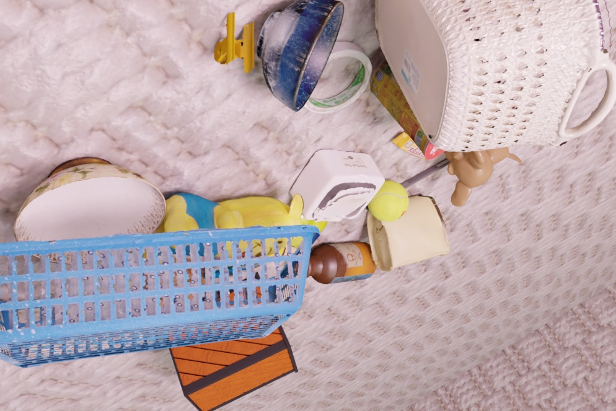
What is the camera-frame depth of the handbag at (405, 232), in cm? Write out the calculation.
Edge pixels: (368, 242), (443, 220)
True size across the line of sight ≈ 13.3 cm
Apparent size = √((443 − 368)² + (242 − 220)²) = 78 px
Focal length ≈ 570 px
Depth = focal length × true size / apparent size = 570 × 13.3 / 78 = 97.2 cm
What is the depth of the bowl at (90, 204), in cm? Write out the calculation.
Edge pixels: (15, 220), (165, 208)
True size across the line of sight ≈ 15.9 cm
Apparent size = √((165 − 15)² + (220 − 208)²) = 150 px
Depth = focal length × true size / apparent size = 570 × 15.9 / 150 = 60.4 cm
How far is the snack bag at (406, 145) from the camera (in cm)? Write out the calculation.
Edge pixels: (397, 134), (423, 159)
True size across the line of sight ≈ 5.4 cm
Apparent size = √((423 − 397)² + (159 − 134)²) = 36 px
Depth = focal length × true size / apparent size = 570 × 5.4 / 36 = 85.5 cm
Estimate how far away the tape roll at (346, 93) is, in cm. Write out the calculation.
Edge pixels: (355, 43), (320, 113)
True size across the line of sight ≈ 9.1 cm
Apparent size = √((355 − 320)² + (113 − 43)²) = 78 px
Depth = focal length × true size / apparent size = 570 × 9.1 / 78 = 66.5 cm
